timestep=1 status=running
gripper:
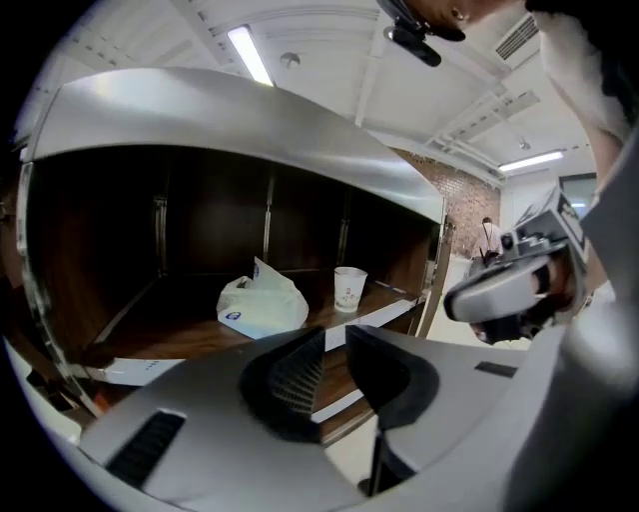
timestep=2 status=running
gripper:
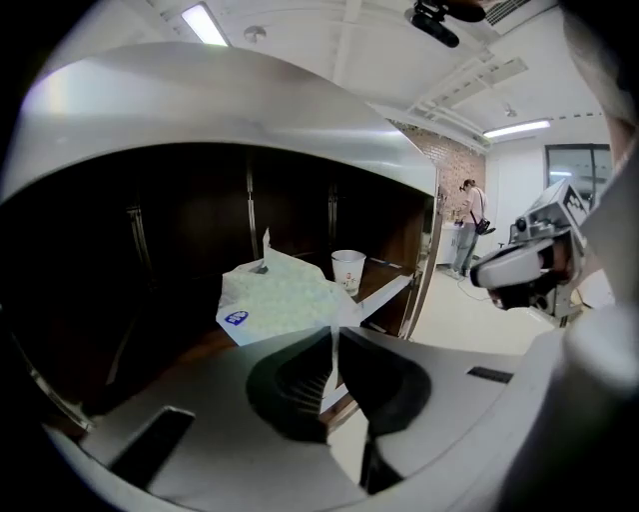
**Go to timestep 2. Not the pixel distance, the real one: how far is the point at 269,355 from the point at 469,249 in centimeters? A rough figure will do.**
192cm

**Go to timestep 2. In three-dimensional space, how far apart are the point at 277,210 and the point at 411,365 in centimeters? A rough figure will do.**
54cm

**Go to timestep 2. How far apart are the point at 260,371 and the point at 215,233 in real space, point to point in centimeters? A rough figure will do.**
49cm

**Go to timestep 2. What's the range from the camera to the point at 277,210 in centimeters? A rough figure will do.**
50cm

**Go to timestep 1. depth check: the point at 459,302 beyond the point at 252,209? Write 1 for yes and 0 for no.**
0

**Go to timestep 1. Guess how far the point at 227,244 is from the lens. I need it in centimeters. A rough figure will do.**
44cm

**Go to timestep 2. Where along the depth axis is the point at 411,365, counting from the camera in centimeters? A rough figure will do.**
5cm

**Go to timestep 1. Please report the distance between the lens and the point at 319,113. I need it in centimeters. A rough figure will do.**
12cm

